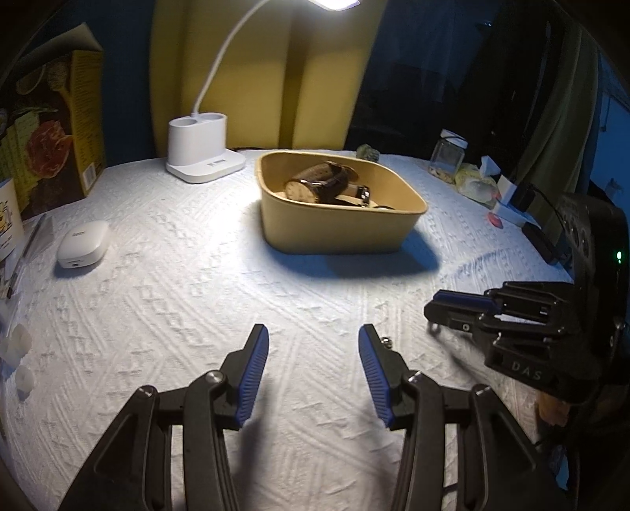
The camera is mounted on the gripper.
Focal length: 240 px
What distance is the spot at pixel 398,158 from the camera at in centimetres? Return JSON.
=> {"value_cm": 50.5}
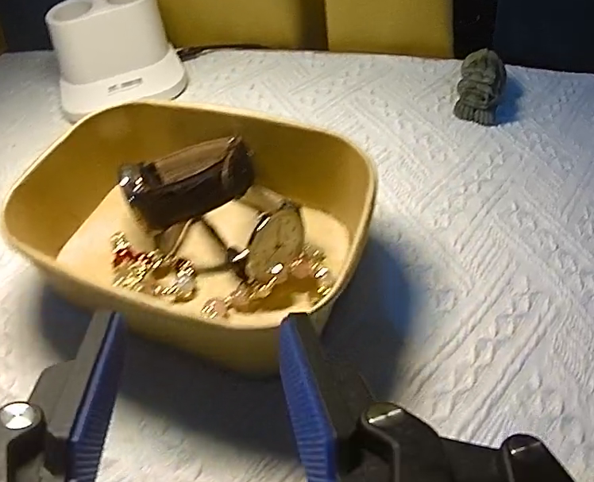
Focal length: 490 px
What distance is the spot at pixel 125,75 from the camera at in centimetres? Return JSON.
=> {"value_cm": 36.3}
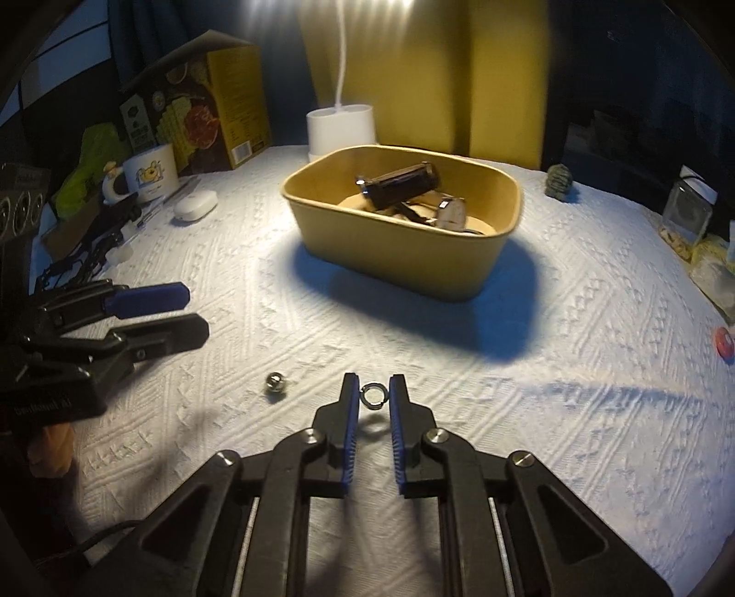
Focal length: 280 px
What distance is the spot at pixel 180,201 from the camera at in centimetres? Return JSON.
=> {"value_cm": 27.7}
